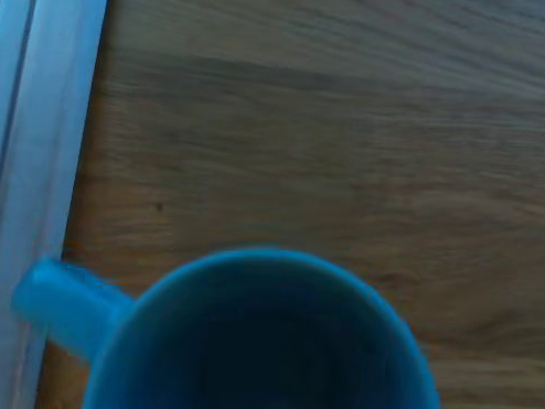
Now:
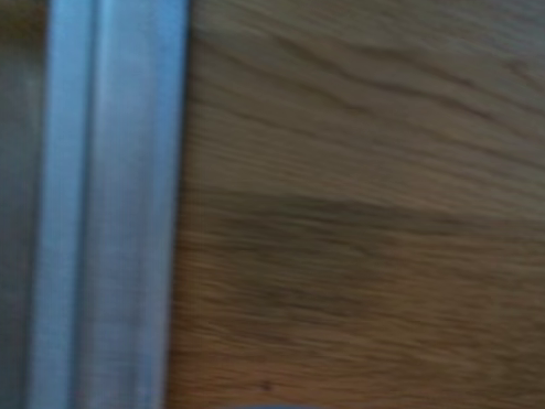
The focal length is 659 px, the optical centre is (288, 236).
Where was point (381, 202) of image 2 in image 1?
[263, 61]
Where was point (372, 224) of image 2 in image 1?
[256, 80]
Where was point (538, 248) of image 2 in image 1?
[391, 102]
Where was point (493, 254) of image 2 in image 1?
[354, 106]
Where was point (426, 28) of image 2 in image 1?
out of view
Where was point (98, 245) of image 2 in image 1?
[25, 89]
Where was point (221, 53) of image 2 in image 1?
out of view
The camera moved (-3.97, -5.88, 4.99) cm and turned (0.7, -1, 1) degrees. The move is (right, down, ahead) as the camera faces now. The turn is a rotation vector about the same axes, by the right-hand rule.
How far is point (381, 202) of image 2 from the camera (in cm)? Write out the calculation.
Same point in image 1: (263, 61)
Lens distortion: small
Without the rotation = (263, 61) rotated by (-0.7, 1, -1) degrees = (272, 70)
Shift in y = 70 - 202 = -132 px
Pixels from centre = 70 - 236 = -166 px
Depth = (focal length × move down - pixels from centre × move ahead) / shift = (659 × (-5.88) - (-166) × 4.99) / (-132) = (-3874.92 - (-828.34)) / (-132) = -3046.58 / (-132) = 23.1 cm
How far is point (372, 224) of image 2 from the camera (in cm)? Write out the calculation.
Same point in image 1: (256, 80)
Lens distortion: small
Without the rotation = (256, 80) rotated by (-0.7, 1, -1) degrees = (265, 89)
Shift in y = 89 - 224 = -135 px
Pixels from centre = 89 - 236 = -147 px
Depth = (focal length × move down - pixels from centre × move ahead) / shift = (659 × (-5.88) - (-147) × 4.99) / (-135) = (-3874.92 - (-733.53)) / (-135) = -3141.39 / (-135) = 23.3 cm
